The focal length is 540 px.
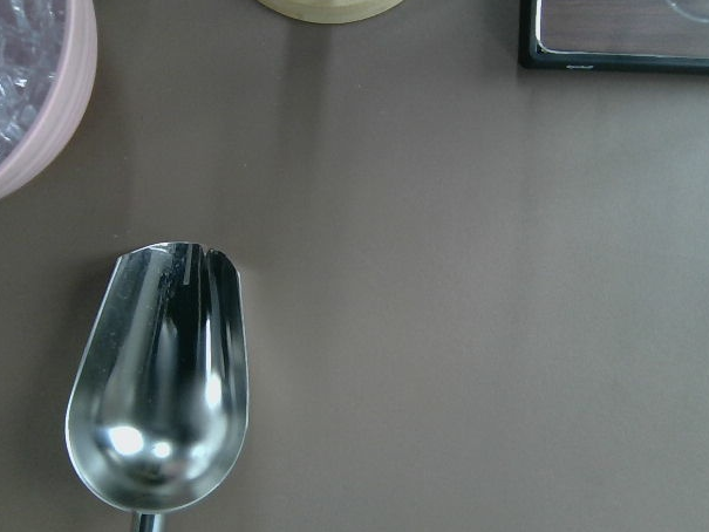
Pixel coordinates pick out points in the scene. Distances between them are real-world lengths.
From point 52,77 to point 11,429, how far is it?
0.209m

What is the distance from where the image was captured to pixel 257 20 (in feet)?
1.060

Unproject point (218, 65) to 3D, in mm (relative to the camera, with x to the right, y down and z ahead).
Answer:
(-81, -120, 323)

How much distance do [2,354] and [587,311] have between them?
357mm

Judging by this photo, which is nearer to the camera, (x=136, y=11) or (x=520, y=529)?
(x=136, y=11)

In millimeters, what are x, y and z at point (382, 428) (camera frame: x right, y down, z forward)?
(17, 101, 335)

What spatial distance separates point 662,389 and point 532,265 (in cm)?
11.5

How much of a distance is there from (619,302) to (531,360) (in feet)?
0.214

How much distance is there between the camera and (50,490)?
0.328 metres

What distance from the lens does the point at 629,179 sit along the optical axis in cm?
33.4

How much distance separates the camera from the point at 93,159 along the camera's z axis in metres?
0.322

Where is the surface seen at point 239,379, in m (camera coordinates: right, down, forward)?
(-0.065, 0.064, 0.306)

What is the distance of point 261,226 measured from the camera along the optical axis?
0.327 metres

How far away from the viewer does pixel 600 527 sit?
1.124 feet

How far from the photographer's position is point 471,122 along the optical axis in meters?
0.330

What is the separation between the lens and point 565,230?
1.097 ft

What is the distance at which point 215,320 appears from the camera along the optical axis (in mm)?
313

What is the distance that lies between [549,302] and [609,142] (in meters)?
0.105

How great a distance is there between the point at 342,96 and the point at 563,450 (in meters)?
0.258
